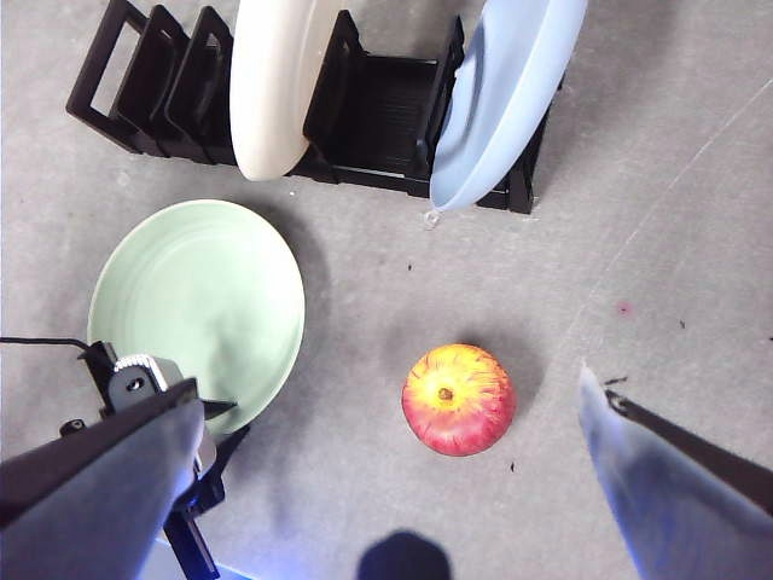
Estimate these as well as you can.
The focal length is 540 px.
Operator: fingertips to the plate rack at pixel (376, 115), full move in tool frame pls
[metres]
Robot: In the end effector's own frame, reaching the plate rack at pixel (376, 115) takes a move of 0.016 metres left, 0.042 metres up and 0.374 metres forward.
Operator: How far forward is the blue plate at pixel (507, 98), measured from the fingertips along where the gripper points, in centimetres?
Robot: Around 17.5 centimetres forward.
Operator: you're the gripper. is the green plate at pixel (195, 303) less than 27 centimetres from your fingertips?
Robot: no
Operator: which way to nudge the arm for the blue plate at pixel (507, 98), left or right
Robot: Going by the photo, right.
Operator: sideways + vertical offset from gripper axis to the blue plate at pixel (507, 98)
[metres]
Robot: To center the blue plate at pixel (507, 98) on the tool axis, the gripper moves 0.057 metres right and 0.062 metres up.
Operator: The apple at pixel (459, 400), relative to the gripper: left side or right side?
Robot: Right, judging by the image.
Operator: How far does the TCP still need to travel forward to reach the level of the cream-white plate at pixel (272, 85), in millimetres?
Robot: 225 millimetres along the approach axis.
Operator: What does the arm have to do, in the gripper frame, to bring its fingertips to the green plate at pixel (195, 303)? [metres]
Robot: You'd move 0.175 metres left, 0.113 metres down and 0.324 metres forward.
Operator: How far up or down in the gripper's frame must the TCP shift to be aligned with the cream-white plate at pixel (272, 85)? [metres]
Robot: Move 0.068 metres up.
